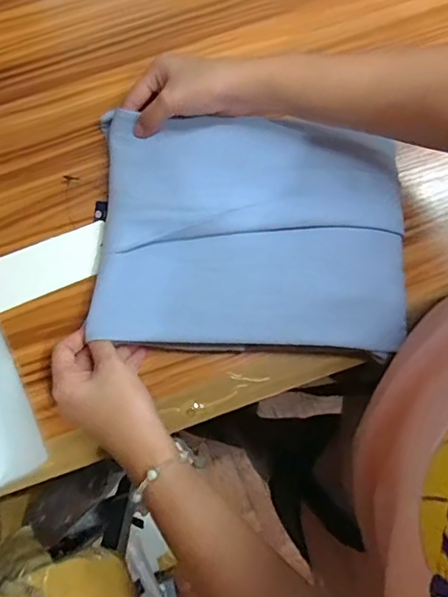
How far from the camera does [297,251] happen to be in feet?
1.45

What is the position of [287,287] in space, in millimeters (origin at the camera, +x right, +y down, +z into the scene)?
(51, -12, 438)

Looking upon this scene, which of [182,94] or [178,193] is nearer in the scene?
[182,94]

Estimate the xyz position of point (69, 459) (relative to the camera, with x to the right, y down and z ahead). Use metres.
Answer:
(-0.131, 0.133, 0.448)

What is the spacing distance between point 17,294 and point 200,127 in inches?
8.71

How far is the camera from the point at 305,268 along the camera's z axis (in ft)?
1.45

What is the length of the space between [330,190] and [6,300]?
300 millimetres

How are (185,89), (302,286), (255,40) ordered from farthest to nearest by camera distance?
1. (255,40)
2. (302,286)
3. (185,89)

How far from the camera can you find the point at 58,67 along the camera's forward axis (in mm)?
473

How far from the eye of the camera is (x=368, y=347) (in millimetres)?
439

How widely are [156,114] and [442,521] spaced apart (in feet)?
1.10

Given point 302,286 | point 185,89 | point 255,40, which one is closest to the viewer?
point 185,89

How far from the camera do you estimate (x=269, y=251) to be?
17.35 inches

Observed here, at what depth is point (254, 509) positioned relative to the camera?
1.30 m

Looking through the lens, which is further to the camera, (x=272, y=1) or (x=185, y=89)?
(x=272, y=1)

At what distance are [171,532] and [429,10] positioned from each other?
0.53 m

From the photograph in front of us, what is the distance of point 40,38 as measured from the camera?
0.47m

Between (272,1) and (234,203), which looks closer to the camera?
(234,203)

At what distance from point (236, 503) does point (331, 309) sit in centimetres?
98.4

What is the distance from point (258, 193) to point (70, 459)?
276 mm

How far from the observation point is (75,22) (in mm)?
476

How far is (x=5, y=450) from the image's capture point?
445 millimetres

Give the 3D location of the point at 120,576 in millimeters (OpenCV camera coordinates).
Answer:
(-86, 219, 449)
